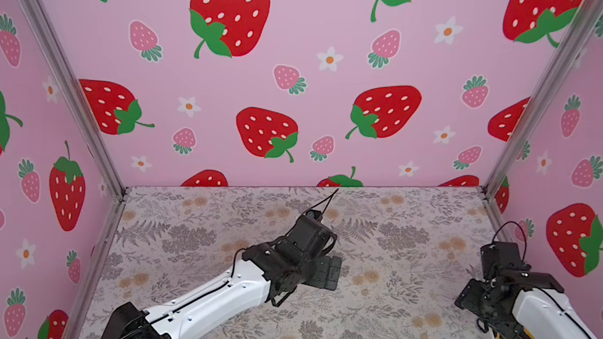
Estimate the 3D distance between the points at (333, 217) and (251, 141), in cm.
32.9
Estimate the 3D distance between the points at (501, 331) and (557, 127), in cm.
55.8
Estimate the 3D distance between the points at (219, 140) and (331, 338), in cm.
63.5
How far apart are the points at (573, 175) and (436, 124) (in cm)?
35.1
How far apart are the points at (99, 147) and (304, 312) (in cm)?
73.6
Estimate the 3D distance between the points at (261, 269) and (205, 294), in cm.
10.0
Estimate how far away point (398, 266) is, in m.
1.05
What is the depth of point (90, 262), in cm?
111.2
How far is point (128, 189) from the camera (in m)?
1.25
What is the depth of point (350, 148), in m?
1.17
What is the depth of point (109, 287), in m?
1.02
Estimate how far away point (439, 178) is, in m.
1.26
